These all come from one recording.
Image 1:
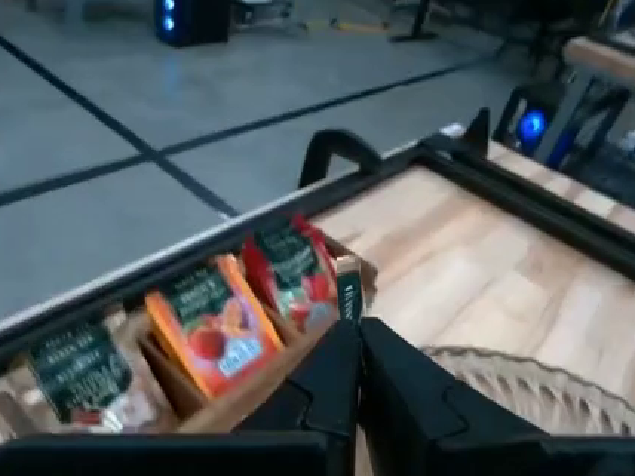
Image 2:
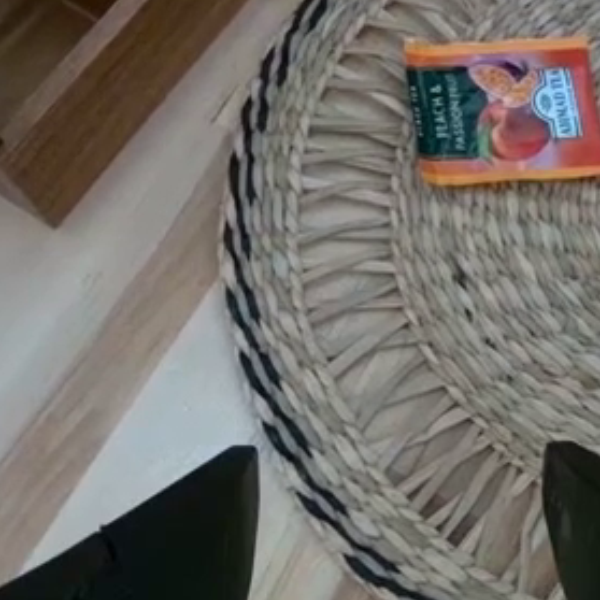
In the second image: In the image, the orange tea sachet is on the right.
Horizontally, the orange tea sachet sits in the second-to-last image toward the left.
